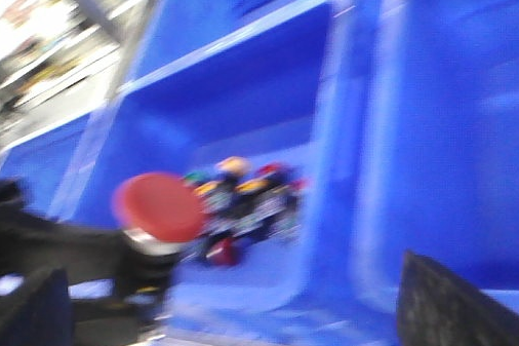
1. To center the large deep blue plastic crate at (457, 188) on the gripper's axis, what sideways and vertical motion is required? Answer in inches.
right by 7 / down by 4
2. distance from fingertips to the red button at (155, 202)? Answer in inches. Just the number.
4
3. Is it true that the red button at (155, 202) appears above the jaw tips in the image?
yes
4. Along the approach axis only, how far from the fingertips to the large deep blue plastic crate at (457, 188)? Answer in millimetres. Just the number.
290
